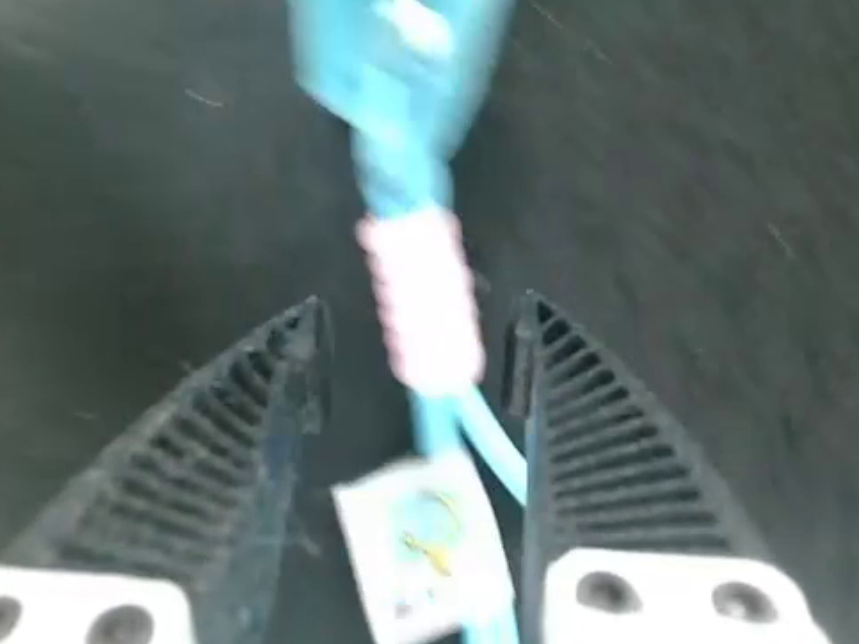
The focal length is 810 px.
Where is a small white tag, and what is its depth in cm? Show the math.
Pixel: (418, 523)
Edge pixels: (356, 574), (496, 527)
Size in the image = √((496 - 356)² + (574 - 527)²) = 148 px
Real size ≈ 2.9 cm
Distance = focal length · real size / size in the image = 810 · 2.9 / 148 = 15.9 cm
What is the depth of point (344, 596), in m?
0.159
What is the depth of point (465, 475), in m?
0.162
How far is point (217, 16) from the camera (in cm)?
16.9
